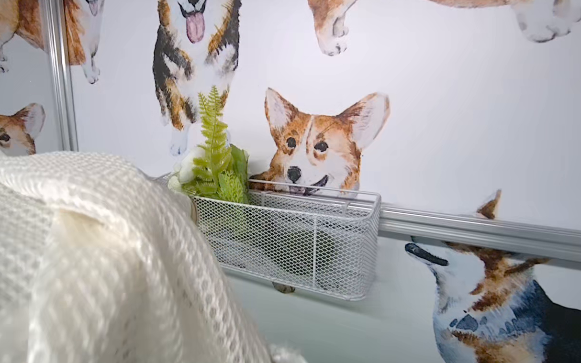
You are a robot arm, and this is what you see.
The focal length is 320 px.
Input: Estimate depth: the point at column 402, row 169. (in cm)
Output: 51.9 cm.
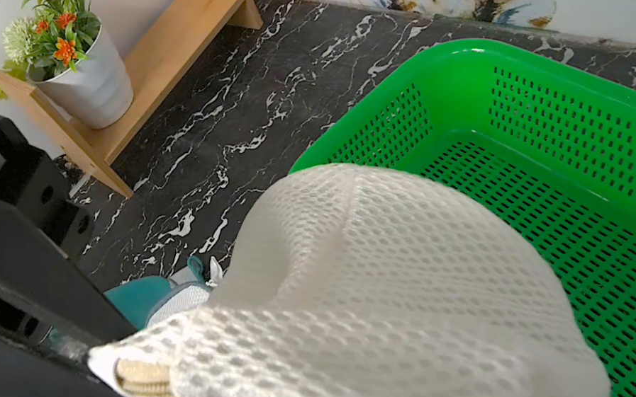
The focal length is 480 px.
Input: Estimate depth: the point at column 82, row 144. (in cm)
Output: 58.7 cm.
